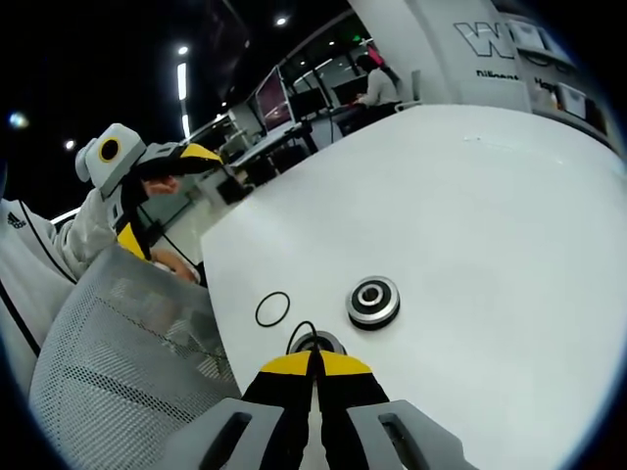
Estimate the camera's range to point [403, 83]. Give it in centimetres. 161.1 centimetres or so.
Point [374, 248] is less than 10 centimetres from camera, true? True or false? false
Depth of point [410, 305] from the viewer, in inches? It's about 5.9 inches away.
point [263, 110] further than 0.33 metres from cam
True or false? true
